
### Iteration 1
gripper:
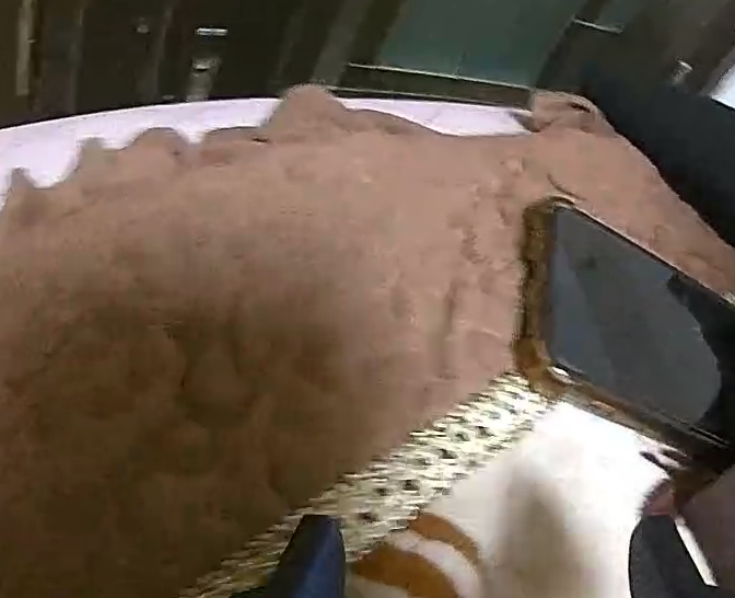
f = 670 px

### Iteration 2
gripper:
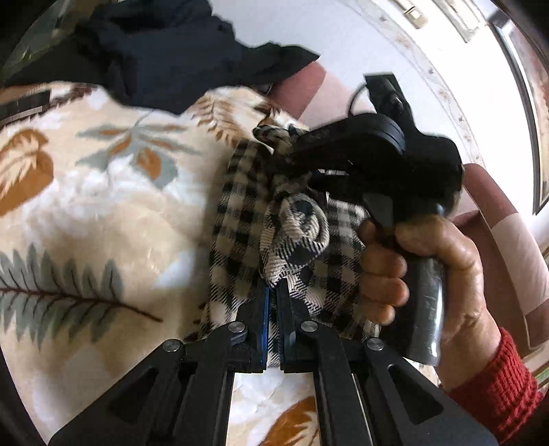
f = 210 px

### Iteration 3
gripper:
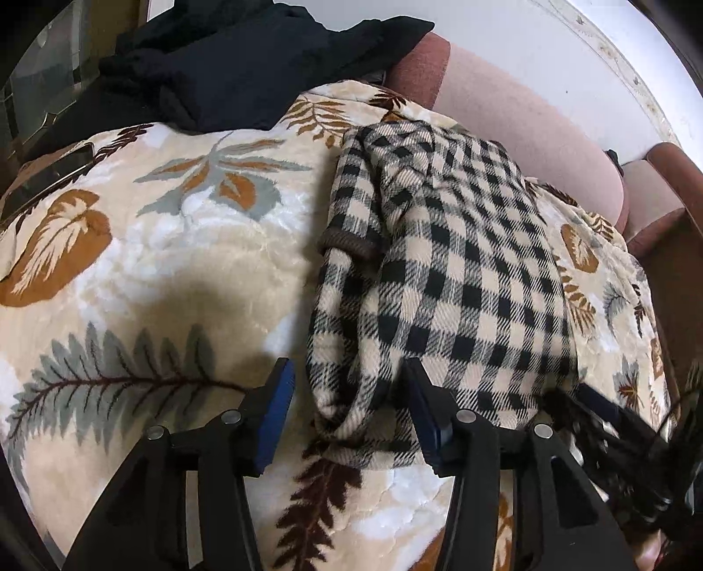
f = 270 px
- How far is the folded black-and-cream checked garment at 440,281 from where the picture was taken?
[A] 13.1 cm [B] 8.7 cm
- A
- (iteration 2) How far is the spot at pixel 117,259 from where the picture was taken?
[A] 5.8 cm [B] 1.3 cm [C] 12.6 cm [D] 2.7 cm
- C
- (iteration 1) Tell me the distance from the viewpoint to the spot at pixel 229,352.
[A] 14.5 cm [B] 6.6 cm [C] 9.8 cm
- A
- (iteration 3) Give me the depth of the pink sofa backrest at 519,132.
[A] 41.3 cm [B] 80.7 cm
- A
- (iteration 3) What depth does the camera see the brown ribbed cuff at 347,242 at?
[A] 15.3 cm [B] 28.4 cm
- A
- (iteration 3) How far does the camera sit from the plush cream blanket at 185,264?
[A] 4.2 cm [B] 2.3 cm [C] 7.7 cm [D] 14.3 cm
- D
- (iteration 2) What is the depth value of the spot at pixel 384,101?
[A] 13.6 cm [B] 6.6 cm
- A
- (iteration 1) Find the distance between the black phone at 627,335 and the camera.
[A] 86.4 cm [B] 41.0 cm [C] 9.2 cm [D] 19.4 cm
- D
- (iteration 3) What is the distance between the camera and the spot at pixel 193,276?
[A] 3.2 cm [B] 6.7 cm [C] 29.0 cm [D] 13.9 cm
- D
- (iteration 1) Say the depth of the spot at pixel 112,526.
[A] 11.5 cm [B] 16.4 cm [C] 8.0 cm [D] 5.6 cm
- A
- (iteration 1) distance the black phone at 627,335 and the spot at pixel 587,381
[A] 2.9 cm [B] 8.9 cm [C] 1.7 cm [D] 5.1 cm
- A
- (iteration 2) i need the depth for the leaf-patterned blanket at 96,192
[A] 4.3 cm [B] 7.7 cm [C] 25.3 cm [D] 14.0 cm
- D
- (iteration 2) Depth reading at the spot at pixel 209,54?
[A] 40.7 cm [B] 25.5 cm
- B
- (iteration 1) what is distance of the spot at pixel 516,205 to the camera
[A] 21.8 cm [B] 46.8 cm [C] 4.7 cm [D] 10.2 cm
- A
